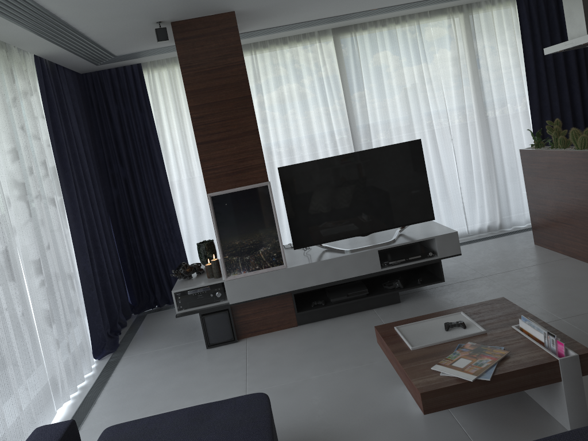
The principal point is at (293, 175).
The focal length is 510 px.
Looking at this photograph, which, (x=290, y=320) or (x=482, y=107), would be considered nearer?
(x=290, y=320)

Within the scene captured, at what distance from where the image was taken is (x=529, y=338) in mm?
2458

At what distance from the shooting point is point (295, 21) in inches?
185

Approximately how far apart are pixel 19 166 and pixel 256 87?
2629 mm

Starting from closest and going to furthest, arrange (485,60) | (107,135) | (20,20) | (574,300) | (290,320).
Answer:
(20,20)
(574,300)
(290,320)
(107,135)
(485,60)

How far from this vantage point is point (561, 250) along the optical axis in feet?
15.1

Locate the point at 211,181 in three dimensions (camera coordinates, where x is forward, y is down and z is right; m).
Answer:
(3.98, 0.05, -0.65)

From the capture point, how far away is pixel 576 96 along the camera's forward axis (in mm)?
5672

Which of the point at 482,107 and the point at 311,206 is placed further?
the point at 482,107

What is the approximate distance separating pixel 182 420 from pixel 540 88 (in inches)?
201

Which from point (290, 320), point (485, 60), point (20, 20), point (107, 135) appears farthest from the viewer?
point (485, 60)

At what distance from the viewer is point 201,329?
448cm

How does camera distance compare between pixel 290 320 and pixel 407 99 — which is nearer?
pixel 290 320

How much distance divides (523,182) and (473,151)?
2.29ft

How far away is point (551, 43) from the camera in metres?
5.61

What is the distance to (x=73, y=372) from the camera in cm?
366

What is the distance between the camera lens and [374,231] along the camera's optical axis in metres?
4.27

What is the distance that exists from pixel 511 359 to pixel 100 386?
9.42ft

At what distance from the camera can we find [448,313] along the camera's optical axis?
2945 millimetres

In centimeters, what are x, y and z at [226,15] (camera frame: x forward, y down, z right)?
(391, -123, -52)

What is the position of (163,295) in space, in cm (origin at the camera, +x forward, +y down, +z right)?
(544, 129, -140)

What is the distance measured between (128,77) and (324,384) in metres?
3.65

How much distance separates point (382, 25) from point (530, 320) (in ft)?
12.5
